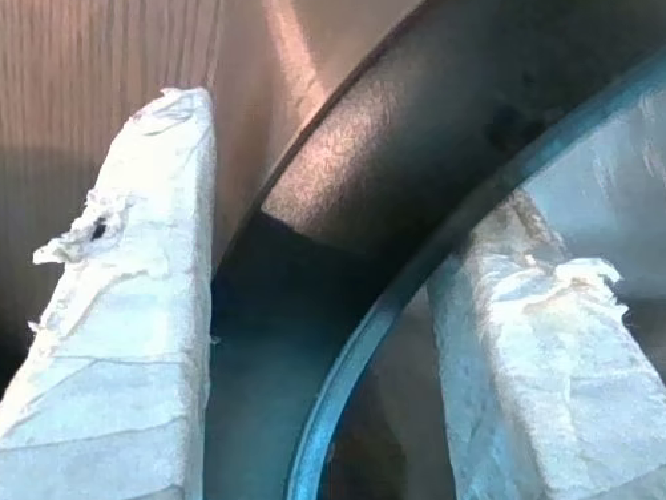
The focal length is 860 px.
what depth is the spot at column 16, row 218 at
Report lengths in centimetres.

50.5 centimetres

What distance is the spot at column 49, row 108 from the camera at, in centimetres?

46.8 centimetres

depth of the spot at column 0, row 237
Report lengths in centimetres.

51.2 centimetres

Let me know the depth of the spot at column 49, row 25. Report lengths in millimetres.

441 millimetres

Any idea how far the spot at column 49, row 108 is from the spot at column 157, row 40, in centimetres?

7.6 centimetres

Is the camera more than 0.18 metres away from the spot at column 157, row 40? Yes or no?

Yes

